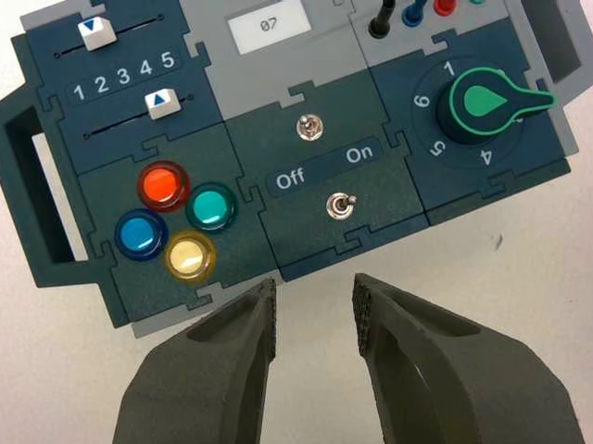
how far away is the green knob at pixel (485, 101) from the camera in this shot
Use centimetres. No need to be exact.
Around 24 cm.
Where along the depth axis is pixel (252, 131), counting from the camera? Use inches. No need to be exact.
Around 10 in.
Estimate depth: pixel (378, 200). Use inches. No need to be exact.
Around 10 in.
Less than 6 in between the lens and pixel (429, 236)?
Nope.
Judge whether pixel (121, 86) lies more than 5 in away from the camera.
Yep.
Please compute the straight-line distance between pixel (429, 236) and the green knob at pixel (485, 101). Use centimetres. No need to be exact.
Around 14 cm.
